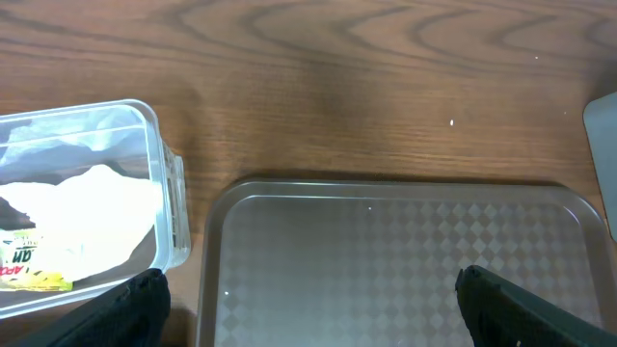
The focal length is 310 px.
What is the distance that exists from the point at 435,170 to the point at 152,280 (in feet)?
1.025

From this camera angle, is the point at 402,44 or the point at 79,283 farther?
the point at 402,44

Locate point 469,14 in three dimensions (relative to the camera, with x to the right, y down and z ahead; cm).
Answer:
(20.4, -20.5, 40.0)

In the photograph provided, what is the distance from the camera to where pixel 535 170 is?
1.158 feet

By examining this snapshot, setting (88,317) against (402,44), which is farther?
(402,44)

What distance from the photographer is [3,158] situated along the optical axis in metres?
0.272

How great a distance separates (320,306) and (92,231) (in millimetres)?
220

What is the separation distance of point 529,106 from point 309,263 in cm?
32.1

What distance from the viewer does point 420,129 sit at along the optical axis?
35.3 cm

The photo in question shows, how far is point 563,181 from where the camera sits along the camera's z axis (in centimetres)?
35.2

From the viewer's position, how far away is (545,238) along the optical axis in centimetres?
33.1

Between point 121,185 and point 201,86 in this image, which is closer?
point 121,185

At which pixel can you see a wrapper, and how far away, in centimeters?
(34, 275), 26.7 centimeters

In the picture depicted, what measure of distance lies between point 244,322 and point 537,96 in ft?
1.374

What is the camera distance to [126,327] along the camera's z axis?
8.0cm

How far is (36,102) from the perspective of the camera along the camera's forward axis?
32.1 centimetres

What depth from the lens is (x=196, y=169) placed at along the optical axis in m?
0.319

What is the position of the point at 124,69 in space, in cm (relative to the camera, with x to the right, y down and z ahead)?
(-20.3, -11.4, 33.9)
